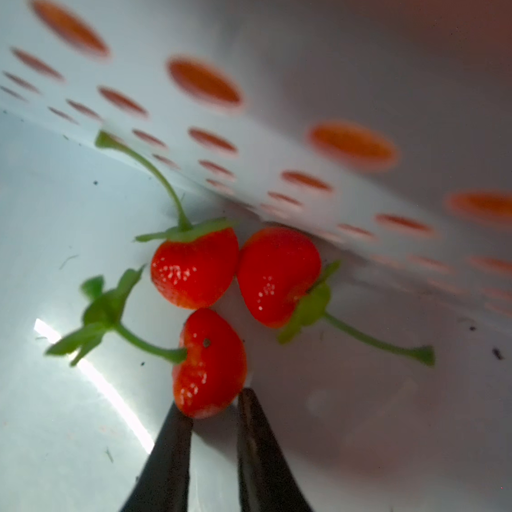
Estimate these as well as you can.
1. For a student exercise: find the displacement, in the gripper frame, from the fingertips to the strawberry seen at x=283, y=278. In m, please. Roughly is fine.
right: 0.02 m, up: 0.04 m, forward: 0.01 m
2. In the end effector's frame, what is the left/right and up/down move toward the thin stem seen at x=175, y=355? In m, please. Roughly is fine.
left: 0.01 m, up: 0.02 m
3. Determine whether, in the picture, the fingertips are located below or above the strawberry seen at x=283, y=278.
below
